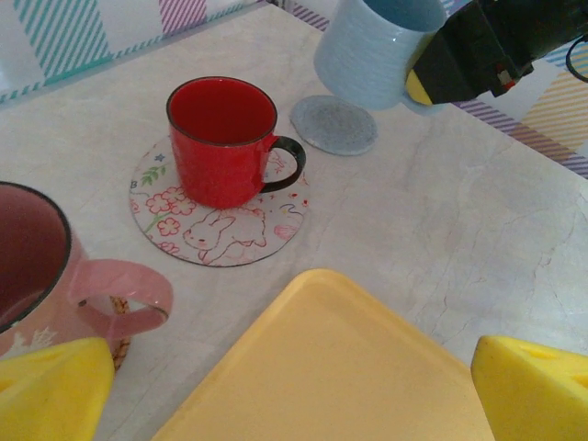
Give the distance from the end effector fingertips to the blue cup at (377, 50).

roughly 284 mm

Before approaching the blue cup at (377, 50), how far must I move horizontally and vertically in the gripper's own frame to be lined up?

right by 74 mm, then up by 69 mm

